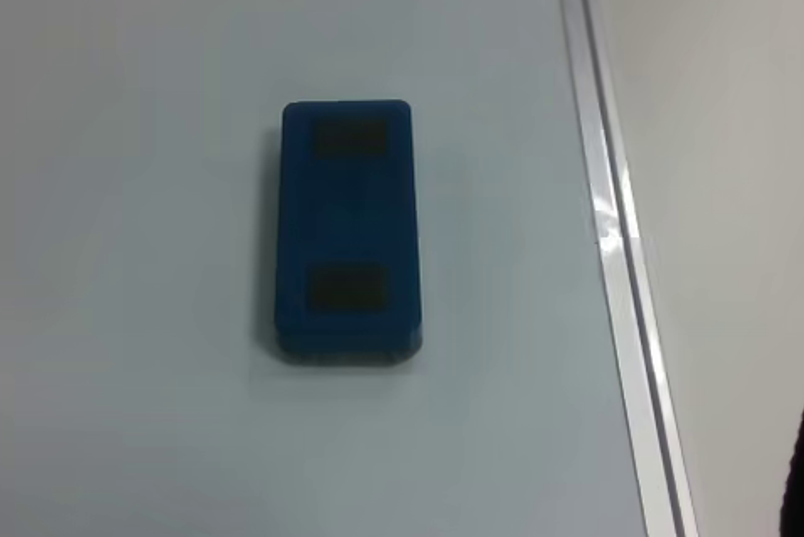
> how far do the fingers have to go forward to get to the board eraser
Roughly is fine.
10 in.
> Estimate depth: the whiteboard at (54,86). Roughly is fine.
19 in.
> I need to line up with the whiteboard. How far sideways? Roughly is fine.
5 in left.
